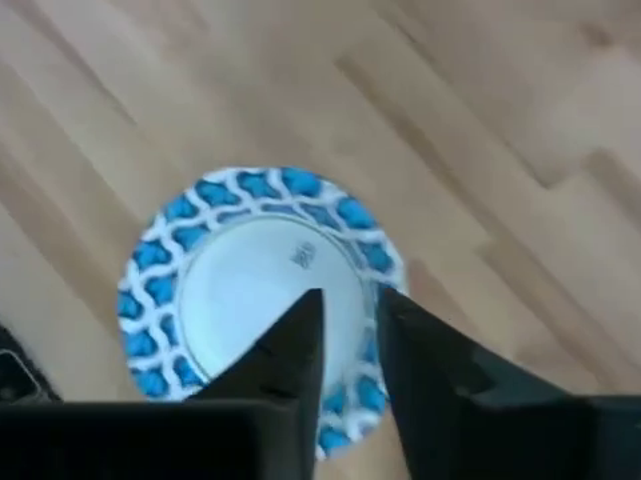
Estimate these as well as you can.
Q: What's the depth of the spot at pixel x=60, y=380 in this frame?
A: 33.1 cm.
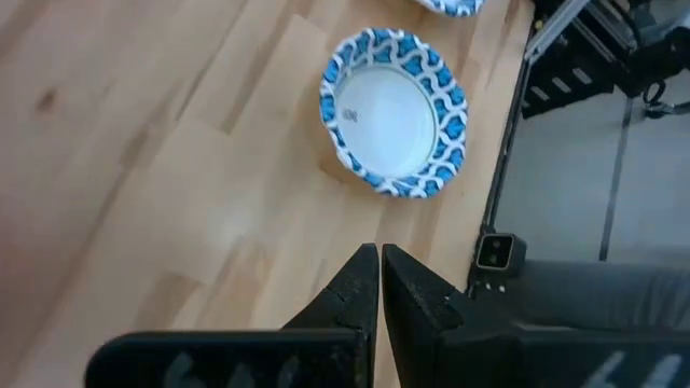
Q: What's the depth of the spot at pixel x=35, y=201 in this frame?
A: 25.0 cm.
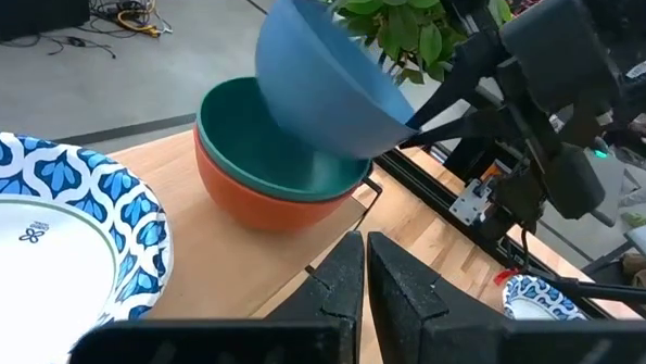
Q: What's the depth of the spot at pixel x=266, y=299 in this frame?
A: 27.3 cm.
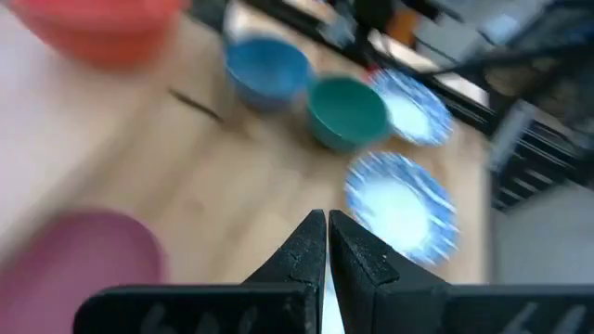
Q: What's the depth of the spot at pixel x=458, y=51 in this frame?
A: 239.7 cm.
